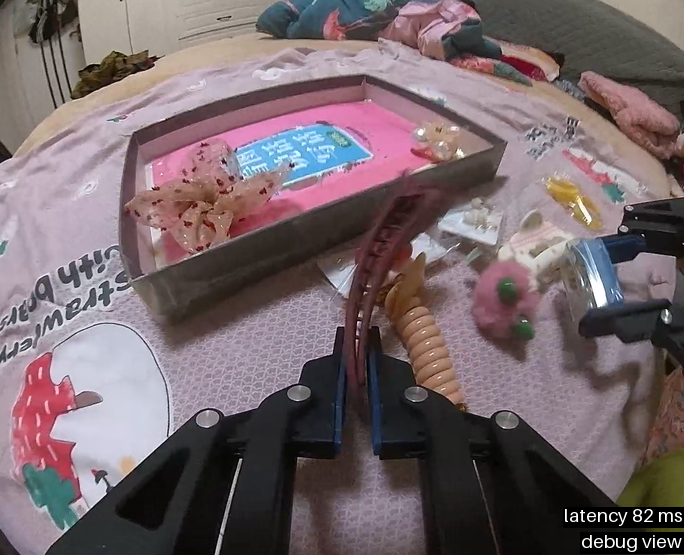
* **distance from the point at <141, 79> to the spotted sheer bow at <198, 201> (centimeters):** 90.3
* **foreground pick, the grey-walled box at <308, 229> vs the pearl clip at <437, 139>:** grey-walled box
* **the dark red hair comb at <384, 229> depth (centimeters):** 11.4
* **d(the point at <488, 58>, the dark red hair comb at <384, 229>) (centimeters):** 102.9
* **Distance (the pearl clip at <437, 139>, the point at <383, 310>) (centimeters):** 18.1
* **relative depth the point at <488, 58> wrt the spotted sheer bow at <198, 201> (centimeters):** 52.5
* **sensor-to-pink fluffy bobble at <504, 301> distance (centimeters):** 12.7
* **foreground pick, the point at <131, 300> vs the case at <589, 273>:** case at <589, 273>
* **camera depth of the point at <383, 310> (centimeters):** 14.8
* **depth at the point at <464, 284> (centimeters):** 16.1
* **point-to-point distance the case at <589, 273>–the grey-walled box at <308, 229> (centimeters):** 15.1
